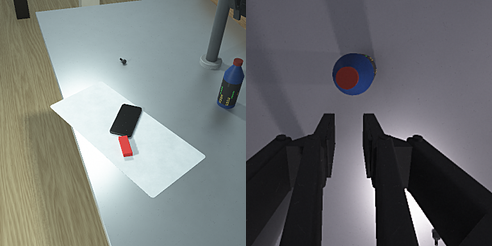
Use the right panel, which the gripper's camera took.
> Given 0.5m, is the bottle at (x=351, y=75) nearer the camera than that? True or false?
true
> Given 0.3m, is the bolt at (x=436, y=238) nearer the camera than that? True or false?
false
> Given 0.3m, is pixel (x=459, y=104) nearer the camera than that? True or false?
false
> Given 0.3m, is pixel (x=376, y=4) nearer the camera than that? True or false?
false
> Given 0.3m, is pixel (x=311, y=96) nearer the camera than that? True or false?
false
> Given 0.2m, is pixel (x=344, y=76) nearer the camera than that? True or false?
false
